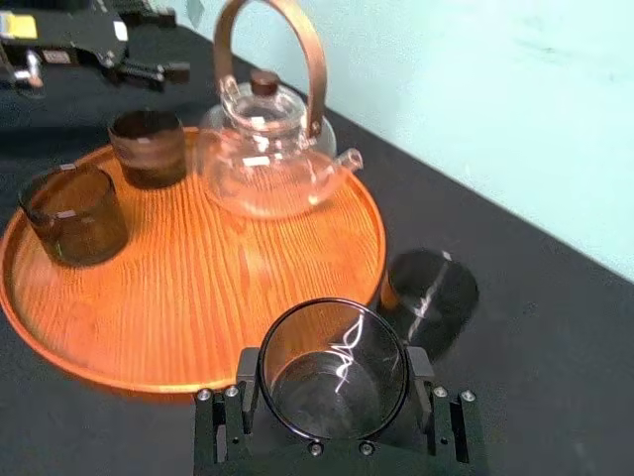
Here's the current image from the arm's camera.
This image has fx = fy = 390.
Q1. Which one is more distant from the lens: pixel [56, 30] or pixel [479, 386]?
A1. pixel [56, 30]

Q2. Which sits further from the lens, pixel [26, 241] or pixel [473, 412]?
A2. pixel [26, 241]

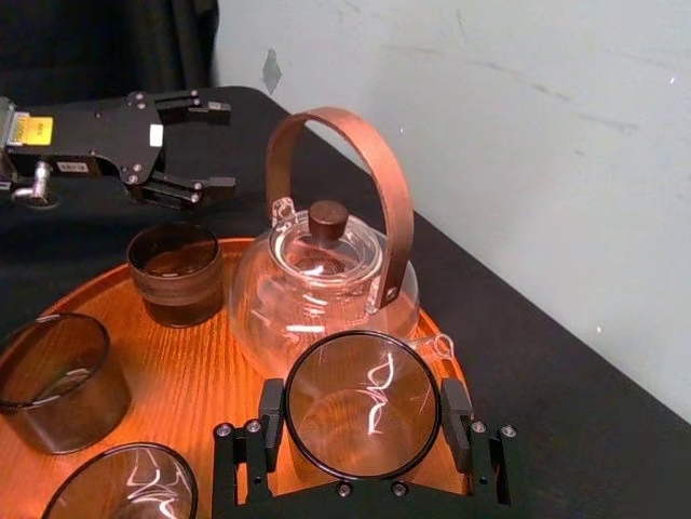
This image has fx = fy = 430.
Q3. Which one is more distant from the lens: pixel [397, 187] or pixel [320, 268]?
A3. pixel [320, 268]

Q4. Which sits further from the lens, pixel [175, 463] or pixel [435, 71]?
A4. pixel [435, 71]

